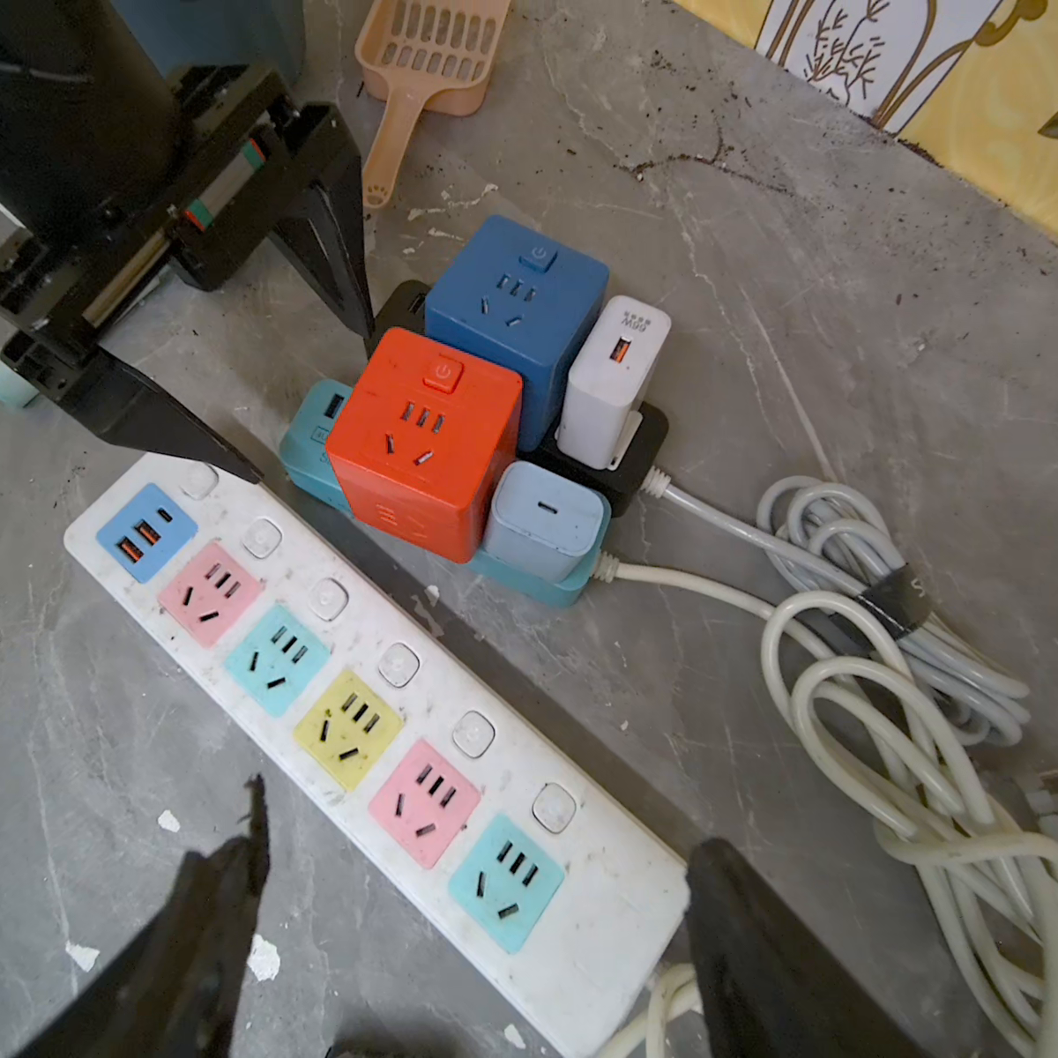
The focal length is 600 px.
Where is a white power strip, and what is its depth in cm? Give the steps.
Pixel: (550, 887)
Edges: (136, 464), (644, 980)
Size in pixels = √((644 − 136)² + (980 − 464)²) = 724 px
Actual size ≈ 29.3 cm
Depth = focal length × actual size / size in pixels = 600 × 29.3 / 724 = 24.3 cm
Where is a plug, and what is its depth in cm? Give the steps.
Pixel: (609, 376)
Edges: (570, 369), (643, 393)
Size in pixels = √((643 − 570)² + (393 − 369)²) = 77 px
Actual size ≈ 3.1 cm
Depth = focal length × actual size / size in pixels = 600 × 3.1 / 77 = 24.2 cm
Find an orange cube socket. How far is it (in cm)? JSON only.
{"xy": [421, 446], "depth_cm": 21.8}
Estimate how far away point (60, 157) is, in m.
0.153
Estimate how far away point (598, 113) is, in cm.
40.0
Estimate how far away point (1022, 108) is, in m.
0.375
